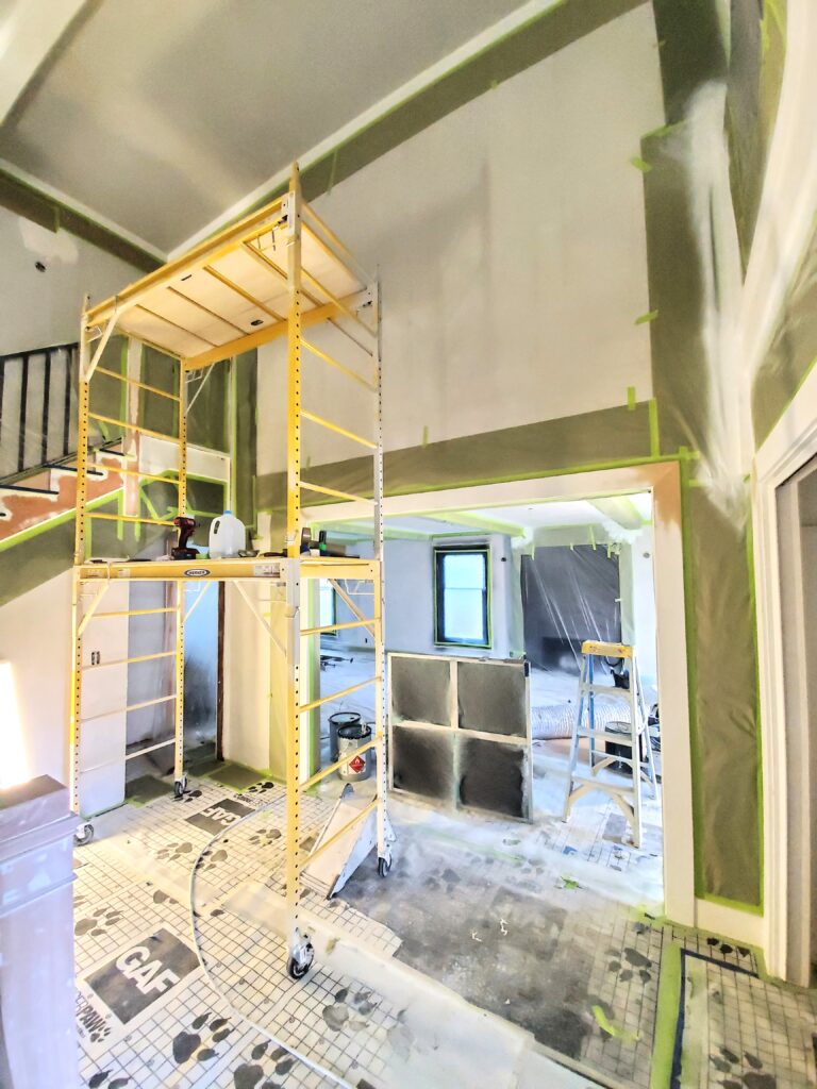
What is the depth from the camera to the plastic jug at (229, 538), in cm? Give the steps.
Opposite edges: (226, 512), (226, 558)
Physical size across the line of sight: about 23.0 cm
Size in pixels = 558 - 512 = 46 px
Focal length: about 440 px
Distance = focal length * physical size / size in pixels = 440 * 23.0 / 46 = 220.0 cm
